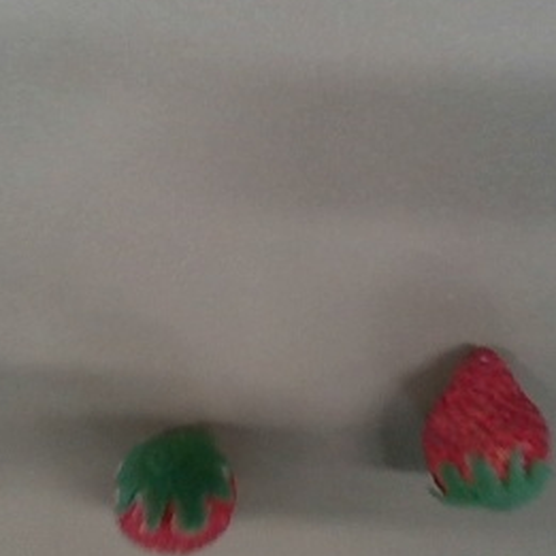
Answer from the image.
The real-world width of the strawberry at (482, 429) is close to 0.03 m.
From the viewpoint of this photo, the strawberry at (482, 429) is 0.19 m away.
